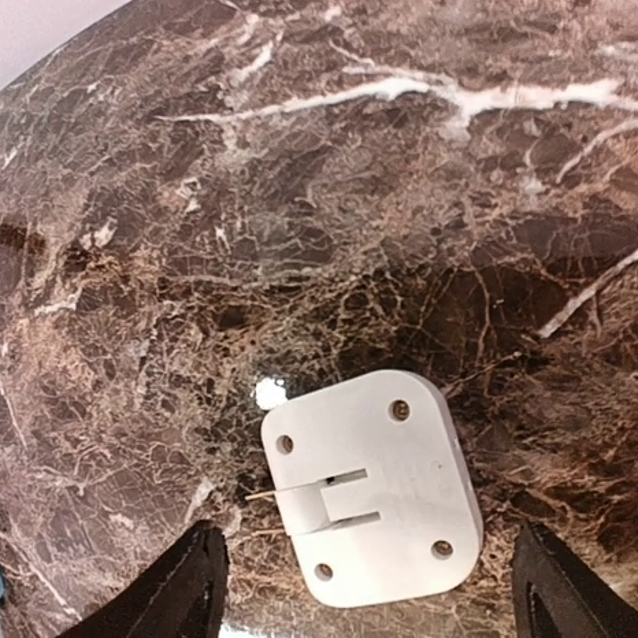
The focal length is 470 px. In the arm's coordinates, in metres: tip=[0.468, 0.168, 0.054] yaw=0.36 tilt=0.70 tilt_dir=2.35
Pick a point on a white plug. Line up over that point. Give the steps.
White plug: pixel (374, 490)
Spot straight below the gripper: (401, 521)
Offset right in the image ≈ -0.008 m
Offset up in the image ≈ 0.008 m
Image right, in the arm's axes = (cos(yaw), sin(yaw)) = (cos(0.36), sin(0.36)) = (0.936, 0.352)
Image up, in the arm's axes = (-sin(yaw), cos(yaw)) = (-0.352, 0.936)
Move = offset right × image right + offset up × image up = -0.008 × (0.936, 0.352) + 0.008 × (-0.352, 0.936) = (-0.010, 0.005) m
Target = tip + move = (0.468, 0.168) + (-0.010, 0.005) = (0.458, 0.173) m
Length of the move = √((-0.010)² + 0.005²) = 0.011 m
Already lined up (within 0.02 m)? 0.011 < 0.02, so yes
